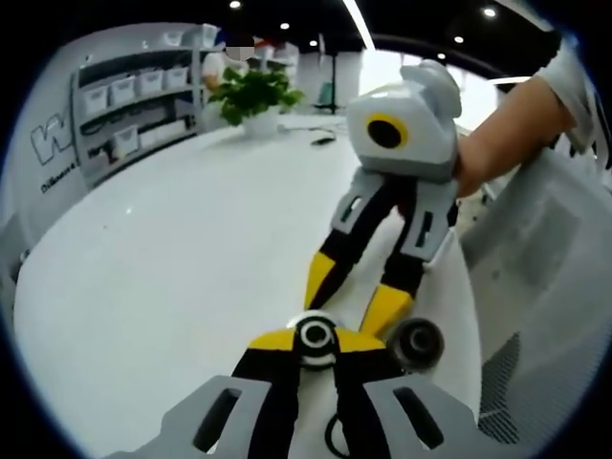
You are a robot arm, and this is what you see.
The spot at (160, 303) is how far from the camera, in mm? 148 mm
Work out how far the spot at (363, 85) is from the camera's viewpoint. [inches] 138.6 in
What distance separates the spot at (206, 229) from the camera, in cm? 24.2 cm
